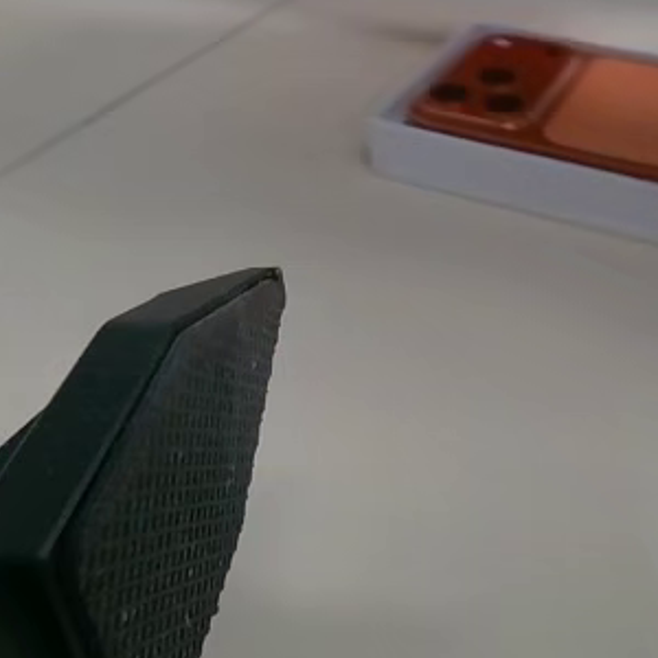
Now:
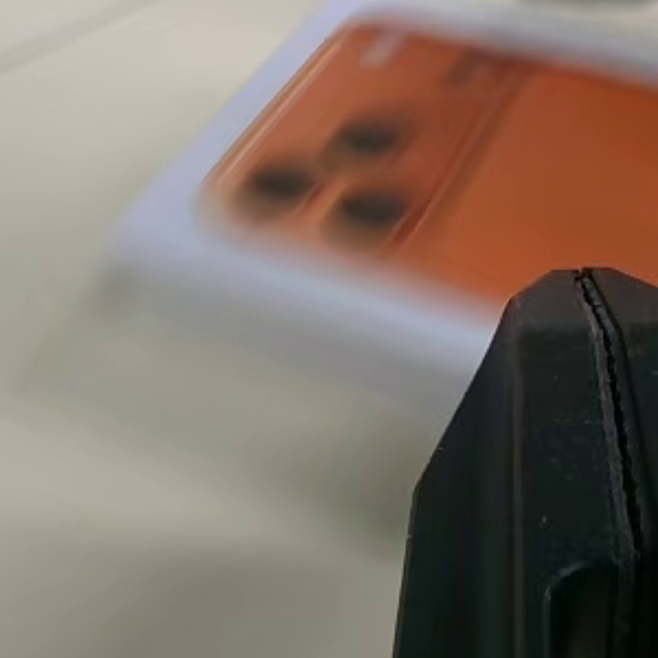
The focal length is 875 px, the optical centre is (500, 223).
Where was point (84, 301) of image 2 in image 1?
[333, 163]
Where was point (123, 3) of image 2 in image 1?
out of view
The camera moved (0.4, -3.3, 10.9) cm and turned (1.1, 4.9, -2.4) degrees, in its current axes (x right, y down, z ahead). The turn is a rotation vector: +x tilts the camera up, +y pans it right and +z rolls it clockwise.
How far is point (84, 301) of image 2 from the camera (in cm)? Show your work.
Match in image 1: (333, 163)
Lens distortion: small
With the camera's turn undone = (333, 163) rotated by (-1.1, -4.9, 2.4) degrees = (257, 170)
Disparity in x = 257 - 84 = 173 px
Pixels from centre = 257 - 500 = -243 px
Depth = (focal length · move right - pixels from centre · move ahead) / disparity = (875 · 0.4 - (-243) · 10.9) / 173 = (350 - (-2648.7)) / 173 = 2998.7 / 173 = 17.3 cm
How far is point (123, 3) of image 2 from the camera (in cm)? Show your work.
Match in image 1: out of view, so can't triangulate
Depth by eye ≈ 30.9 cm
